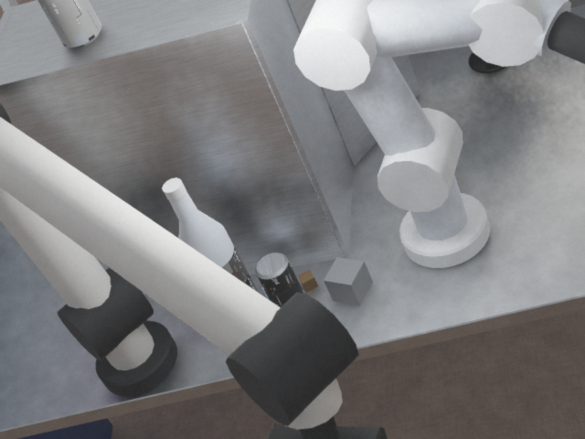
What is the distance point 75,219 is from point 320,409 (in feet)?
1.29

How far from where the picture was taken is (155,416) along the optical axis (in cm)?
291.4

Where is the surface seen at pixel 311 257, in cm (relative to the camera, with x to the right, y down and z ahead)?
(3.1, 6.3, 178.9)

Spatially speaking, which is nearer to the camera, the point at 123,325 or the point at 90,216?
the point at 90,216

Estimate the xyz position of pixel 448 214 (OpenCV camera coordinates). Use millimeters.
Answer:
(238, -8, 1654)

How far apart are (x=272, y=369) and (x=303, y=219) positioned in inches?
23.75

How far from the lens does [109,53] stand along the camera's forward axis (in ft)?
5.05

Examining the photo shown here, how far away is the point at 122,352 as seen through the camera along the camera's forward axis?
5.533 feet

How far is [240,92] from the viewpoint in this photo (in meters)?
1.56

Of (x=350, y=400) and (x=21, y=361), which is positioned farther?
(x=350, y=400)

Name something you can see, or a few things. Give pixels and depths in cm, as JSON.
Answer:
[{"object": "cube", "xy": [348, 281], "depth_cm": 167.0}]

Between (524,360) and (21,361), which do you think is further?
(524,360)

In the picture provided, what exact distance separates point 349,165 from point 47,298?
0.60m

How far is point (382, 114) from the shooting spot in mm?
1530

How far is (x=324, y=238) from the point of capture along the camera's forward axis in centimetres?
175.5

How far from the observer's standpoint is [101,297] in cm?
163.1

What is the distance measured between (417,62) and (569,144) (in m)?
0.41

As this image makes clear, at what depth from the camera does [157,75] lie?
5.080 feet
